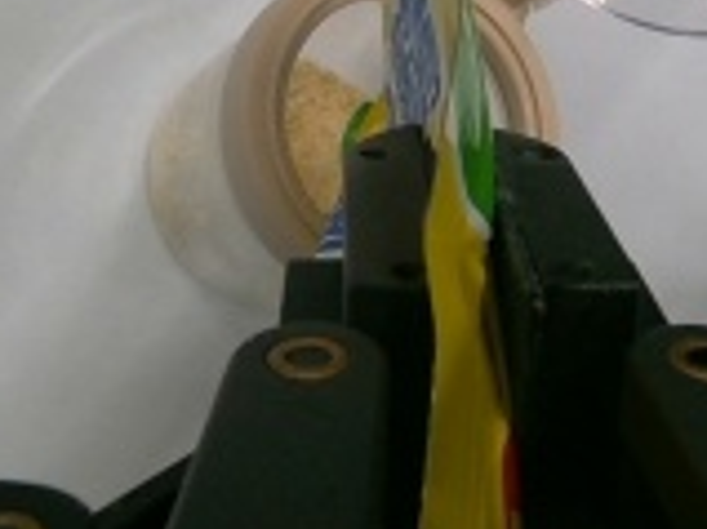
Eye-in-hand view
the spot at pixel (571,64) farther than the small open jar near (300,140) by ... 12.8 cm
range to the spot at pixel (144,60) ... 28.4 cm
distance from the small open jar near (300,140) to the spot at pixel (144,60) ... 8.8 cm
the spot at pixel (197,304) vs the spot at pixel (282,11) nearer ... the spot at pixel (282,11)
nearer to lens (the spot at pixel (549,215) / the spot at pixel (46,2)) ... the spot at pixel (549,215)
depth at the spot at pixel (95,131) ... 27.8 cm
